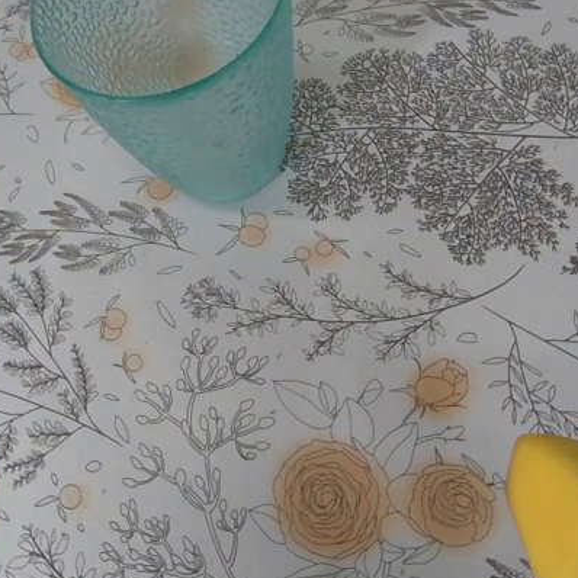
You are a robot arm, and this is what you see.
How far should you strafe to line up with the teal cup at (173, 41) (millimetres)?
Looks like 27mm to the left.
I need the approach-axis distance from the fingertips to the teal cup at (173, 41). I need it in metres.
0.168m.
